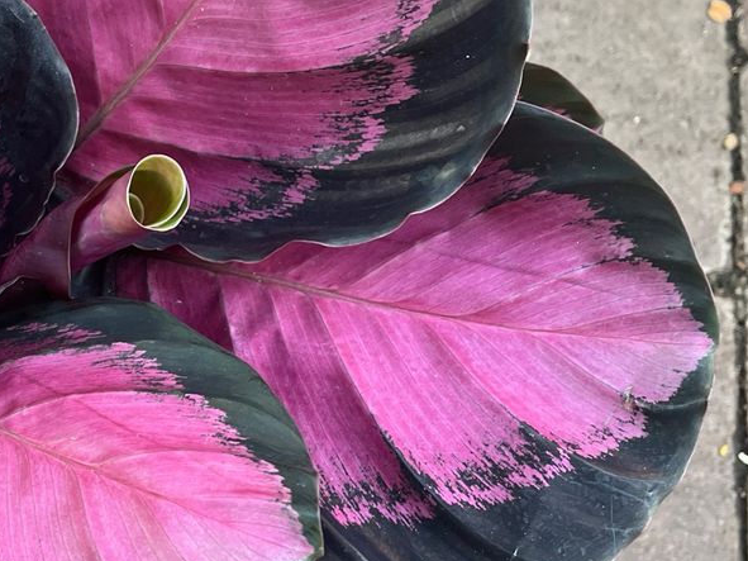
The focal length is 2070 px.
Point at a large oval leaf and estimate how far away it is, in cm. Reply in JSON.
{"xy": [476, 374], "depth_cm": 57.1}
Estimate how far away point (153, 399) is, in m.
0.519
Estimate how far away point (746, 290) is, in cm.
99.8
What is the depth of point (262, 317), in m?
0.589
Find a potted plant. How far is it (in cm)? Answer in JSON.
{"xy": [43, 271], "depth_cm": 58.1}
